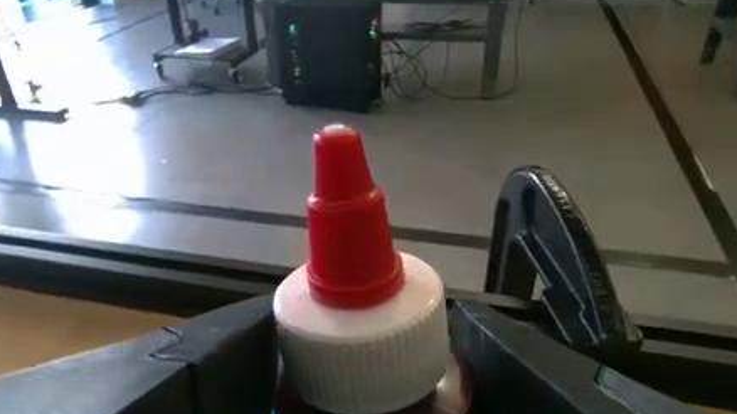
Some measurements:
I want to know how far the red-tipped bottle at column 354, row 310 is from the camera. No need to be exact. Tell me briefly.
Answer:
That's 83 millimeters.
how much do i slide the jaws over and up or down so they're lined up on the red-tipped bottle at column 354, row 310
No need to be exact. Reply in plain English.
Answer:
Needs 6 millimeters to the left and 15 millimeters up to point at the red-tipped bottle at column 354, row 310.
